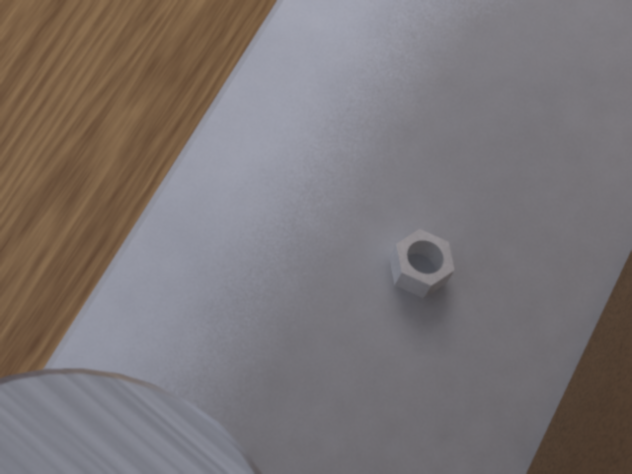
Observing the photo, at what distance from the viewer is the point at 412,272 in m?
0.510

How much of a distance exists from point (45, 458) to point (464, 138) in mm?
254

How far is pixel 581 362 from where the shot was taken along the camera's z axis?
0.508 meters

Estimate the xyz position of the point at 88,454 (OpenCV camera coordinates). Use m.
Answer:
(-0.041, 0.040, 0.323)

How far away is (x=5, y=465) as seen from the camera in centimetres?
31.8

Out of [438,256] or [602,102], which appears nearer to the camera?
[438,256]

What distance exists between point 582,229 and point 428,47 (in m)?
0.076

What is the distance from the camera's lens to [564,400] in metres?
0.500

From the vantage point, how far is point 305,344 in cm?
50.1

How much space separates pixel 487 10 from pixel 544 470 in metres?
0.173

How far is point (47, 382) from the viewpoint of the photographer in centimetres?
32.8

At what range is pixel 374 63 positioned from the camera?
1.813 ft

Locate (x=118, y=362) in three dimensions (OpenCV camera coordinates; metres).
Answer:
(-0.054, 0.034, 0.486)

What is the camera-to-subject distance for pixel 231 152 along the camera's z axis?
0.526 meters

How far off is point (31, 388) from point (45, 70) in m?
0.936

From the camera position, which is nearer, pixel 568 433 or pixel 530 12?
pixel 568 433
